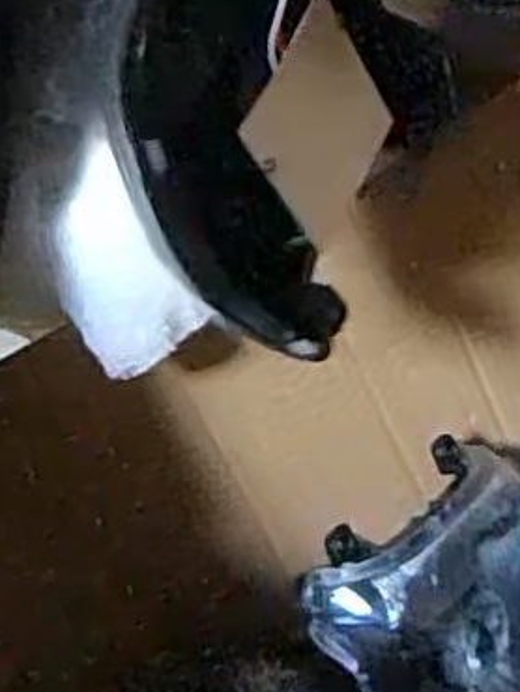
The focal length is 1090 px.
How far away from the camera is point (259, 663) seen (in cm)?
47.3

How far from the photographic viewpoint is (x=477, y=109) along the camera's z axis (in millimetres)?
491

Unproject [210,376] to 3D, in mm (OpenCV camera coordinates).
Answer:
(-22, 14, 493)

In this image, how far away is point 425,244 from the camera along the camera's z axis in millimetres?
505

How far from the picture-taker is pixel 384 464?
1.718ft

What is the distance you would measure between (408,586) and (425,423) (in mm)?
106

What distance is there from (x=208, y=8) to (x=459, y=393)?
264 mm

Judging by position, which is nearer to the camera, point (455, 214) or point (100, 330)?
point (100, 330)

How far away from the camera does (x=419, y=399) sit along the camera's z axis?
0.52m

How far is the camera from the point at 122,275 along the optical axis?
43.3 centimetres

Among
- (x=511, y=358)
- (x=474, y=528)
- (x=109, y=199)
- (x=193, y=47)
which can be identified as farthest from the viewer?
(x=511, y=358)

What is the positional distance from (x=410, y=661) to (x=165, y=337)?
17.4 centimetres

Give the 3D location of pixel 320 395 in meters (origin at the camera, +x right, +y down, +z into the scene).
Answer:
(0.028, 0.023, 0.506)

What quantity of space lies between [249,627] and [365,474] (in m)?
0.09

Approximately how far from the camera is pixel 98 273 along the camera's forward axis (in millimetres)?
431

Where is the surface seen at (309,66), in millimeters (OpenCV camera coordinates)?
(17, -94, 363)

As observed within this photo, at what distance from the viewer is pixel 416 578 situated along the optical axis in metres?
0.44

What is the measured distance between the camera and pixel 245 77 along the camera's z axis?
33.2cm

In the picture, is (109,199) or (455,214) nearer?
(109,199)

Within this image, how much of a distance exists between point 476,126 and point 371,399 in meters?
0.14

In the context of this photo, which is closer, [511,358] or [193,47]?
[193,47]

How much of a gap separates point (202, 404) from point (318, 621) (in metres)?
0.11

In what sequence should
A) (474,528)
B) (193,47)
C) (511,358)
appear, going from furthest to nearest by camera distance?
(511,358) > (474,528) > (193,47)
